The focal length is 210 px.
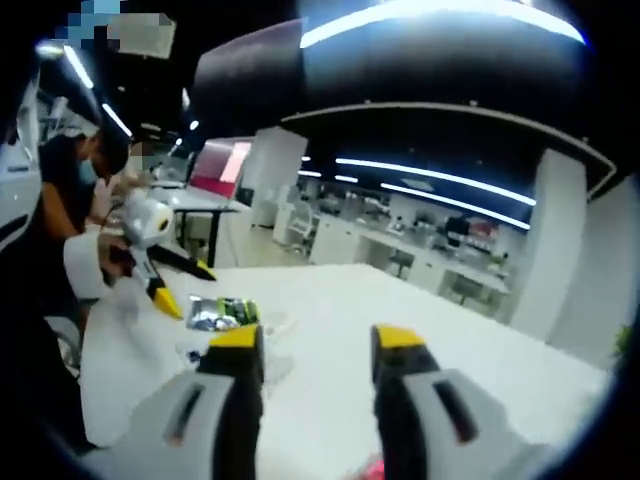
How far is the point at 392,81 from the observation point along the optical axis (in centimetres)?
190.6

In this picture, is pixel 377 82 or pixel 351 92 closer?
pixel 377 82

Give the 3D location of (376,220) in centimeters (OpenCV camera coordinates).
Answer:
(144.5, -40.4, 505.2)

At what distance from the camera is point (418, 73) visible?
1.558 m

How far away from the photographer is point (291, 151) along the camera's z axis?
4.777 metres

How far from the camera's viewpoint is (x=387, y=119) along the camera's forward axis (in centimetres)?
291.9

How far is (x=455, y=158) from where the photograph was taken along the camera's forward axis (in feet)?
9.872

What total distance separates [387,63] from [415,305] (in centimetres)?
239.3

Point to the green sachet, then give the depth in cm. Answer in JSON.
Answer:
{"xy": [222, 312], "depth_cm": 38.6}

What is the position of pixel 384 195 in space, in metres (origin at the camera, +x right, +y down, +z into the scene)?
(1.655, -1.031, 4.984)

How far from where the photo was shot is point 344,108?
2.931 meters

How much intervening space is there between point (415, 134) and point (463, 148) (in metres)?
0.867

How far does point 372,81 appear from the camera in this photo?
206.8cm

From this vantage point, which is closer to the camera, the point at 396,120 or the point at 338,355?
the point at 338,355

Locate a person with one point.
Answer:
(70, 191)

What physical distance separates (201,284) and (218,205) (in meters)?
0.254

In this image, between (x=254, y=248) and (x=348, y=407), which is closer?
(x=348, y=407)

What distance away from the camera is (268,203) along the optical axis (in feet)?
15.416

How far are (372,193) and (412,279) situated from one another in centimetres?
333.1
